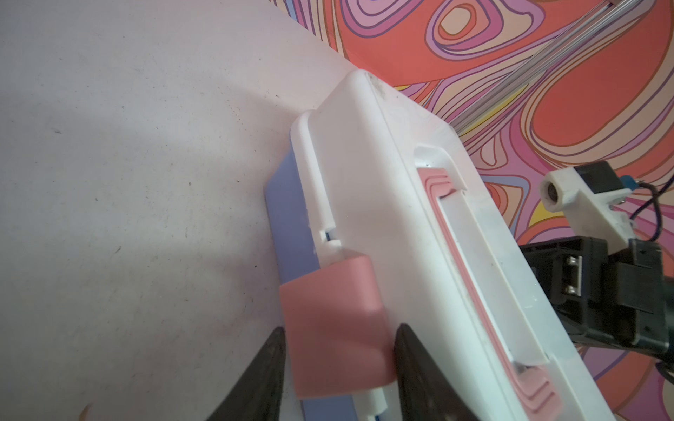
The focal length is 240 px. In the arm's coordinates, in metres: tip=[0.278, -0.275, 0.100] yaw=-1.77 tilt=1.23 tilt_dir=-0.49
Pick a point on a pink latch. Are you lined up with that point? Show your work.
Pink latch: at (330, 291)
Going straight down, the gripper lands at: (338, 342)
Offset right in the image ≈ -0.006 m
Offset up in the image ≈ 0.017 m
Image right, in the arm's axes = (cos(yaw), sin(yaw)) = (cos(-1.77), sin(-1.77)) = (-0.198, -0.980)
Image up, in the arm's axes = (-sin(yaw), cos(yaw)) = (0.980, -0.198)
Move = offset right × image right + offset up × image up = -0.006 × (-0.198, -0.980) + 0.017 × (0.980, -0.198) = (0.018, 0.003) m
New position = tip + move = (0.278, -0.275) + (0.018, 0.003) = (0.296, -0.272) m
Distance to move = √(0.018² + 0.003²) = 0.018 m
Lined up (within 0.02 m)? 0.018 < 0.02, so yes
